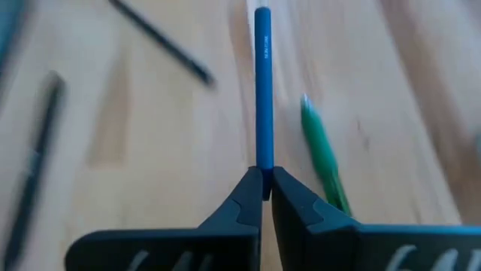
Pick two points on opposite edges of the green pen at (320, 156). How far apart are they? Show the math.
Physical size ≈ 1.2 cm
Endpoints: (311, 159), (334, 152)
Apparent size = √((334 - 311)² + (159 - 152)²) = 24 px
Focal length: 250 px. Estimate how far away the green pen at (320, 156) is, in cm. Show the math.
Depth = focal length × physical size / apparent size = 250 × 1.2 / 24 = 12.5 cm
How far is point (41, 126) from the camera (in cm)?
18.7
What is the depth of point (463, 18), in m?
0.144
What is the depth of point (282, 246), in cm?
8.0
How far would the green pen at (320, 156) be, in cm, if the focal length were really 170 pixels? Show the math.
Depth = focal length × physical size / apparent size = 170 × 1.2 / 24 = 8.5 cm
